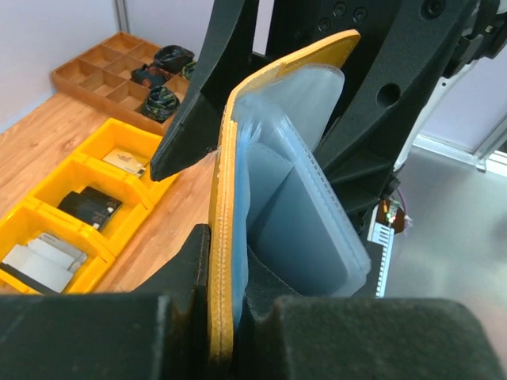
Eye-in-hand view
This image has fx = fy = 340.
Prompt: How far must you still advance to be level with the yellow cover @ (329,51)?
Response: About 48 millimetres

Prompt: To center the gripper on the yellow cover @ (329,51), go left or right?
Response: Right

